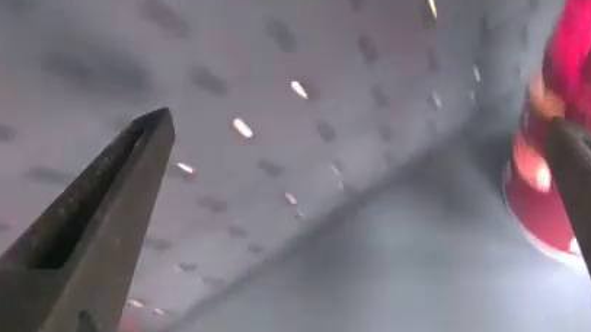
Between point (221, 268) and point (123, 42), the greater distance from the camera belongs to point (221, 268).
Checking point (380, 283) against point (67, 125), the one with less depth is point (67, 125).
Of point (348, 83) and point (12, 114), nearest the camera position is point (12, 114).
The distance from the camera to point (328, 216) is 9 in.
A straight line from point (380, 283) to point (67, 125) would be 6 in long.
